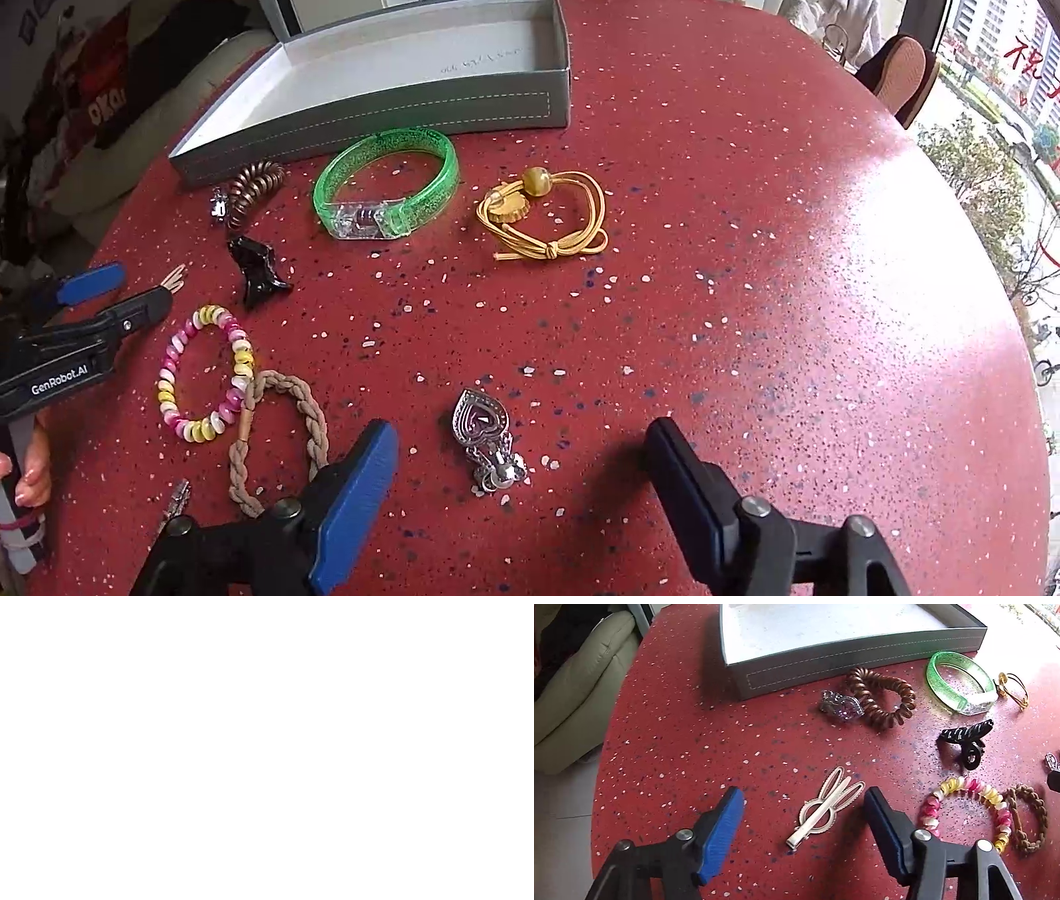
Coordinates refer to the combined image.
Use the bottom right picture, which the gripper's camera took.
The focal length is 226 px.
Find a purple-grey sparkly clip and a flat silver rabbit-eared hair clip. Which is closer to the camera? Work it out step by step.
Purple-grey sparkly clip: at (842, 705), depth ≈ 15.0 cm
Flat silver rabbit-eared hair clip: at (827, 805), depth ≈ 12.2 cm
Depths: 12.2 < 15.0
Answer: flat silver rabbit-eared hair clip
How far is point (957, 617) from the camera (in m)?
0.222
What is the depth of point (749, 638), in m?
0.227
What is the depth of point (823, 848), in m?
0.111
